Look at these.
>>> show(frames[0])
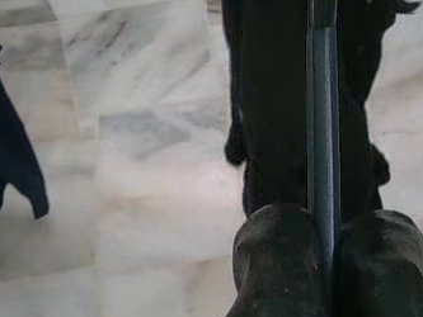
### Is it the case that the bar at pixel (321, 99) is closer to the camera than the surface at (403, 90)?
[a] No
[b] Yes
b

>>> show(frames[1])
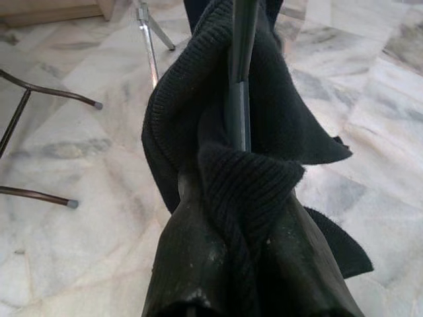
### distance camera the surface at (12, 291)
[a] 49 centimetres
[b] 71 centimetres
b

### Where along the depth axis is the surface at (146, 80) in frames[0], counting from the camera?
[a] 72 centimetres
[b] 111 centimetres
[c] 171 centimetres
b

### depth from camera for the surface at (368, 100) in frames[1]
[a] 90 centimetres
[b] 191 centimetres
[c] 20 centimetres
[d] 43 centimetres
a

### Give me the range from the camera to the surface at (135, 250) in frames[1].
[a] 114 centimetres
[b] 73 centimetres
b

